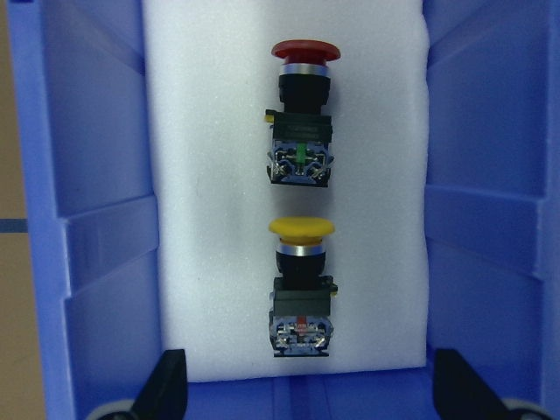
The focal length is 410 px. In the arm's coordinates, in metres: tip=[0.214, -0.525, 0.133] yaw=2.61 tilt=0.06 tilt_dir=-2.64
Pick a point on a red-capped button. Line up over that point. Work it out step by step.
Red-capped button: at (310, 52)
Going straight down, the gripper lands at: (301, 305)
Gap right in the picture ≈ 0.006 m
Gap up in the picture ≈ 0.138 m
Picture right, in the arm's axes = (cos(yaw), sin(yaw)) = (cos(2.61), sin(2.61)) = (-0.862, 0.507)
Picture up, in the arm's axes = (-sin(yaw), cos(yaw)) = (-0.507, -0.862)
Move = gap right · picture right + gap up · picture up = 0.006 · (-0.862, 0.507) + 0.138 · (-0.507, -0.862) = (-0.075, -0.116) m
Goal = tip + move = (0.214, -0.525) + (-0.075, -0.116) = (0.139, -0.641) m
Distance to move = √((-0.075)² + (-0.116)²) = 0.138 m
Lined up before moving (within 0.02 m)? 0.138 ≥ 0.02, so no
